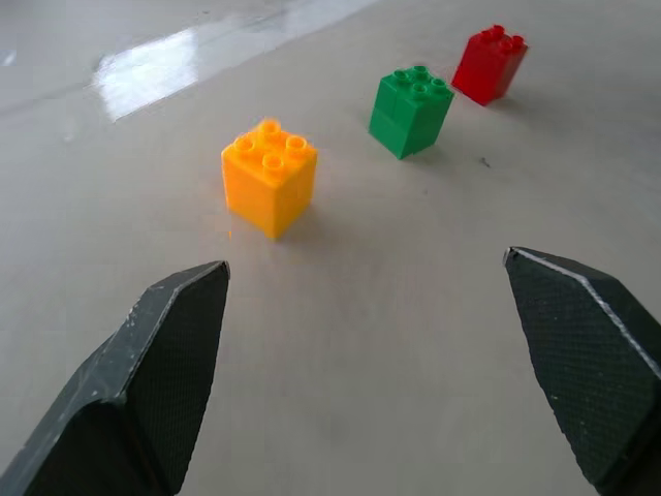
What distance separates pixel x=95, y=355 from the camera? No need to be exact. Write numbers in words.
six centimetres
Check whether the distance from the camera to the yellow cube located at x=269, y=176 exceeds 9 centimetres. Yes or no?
yes
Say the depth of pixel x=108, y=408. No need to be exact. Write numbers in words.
six centimetres
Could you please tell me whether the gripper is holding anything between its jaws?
No, there is nothing held between the gripper's jaws.
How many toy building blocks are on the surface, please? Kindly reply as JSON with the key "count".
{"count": 3}
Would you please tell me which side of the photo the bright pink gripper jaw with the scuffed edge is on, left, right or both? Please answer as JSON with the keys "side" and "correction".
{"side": "both", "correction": "The gripper jaws are black or dark grey, not bright pink; there is one with scuffed edges on each side."}
